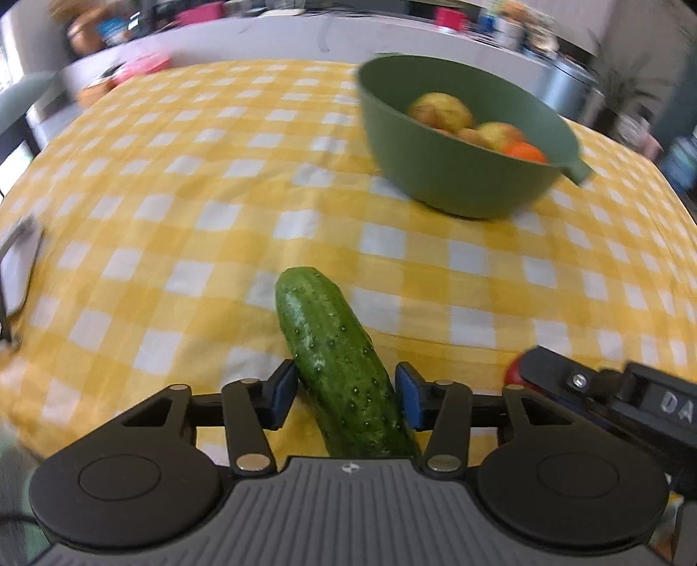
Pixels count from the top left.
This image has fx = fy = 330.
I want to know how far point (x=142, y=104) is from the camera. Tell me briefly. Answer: The depth is 14 inches.
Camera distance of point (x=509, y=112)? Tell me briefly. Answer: Point (x=509, y=112) sits about 11 inches away.
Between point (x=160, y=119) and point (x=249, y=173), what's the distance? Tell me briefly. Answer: About 8 inches, straight-line.
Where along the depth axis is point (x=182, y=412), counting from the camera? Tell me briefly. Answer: The depth is 3 inches.
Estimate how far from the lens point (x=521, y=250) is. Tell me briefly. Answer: I'd estimate 9 inches.
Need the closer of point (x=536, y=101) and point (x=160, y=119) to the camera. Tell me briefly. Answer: That's point (x=536, y=101).
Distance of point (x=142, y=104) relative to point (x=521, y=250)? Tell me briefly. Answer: I'd say 20 inches.
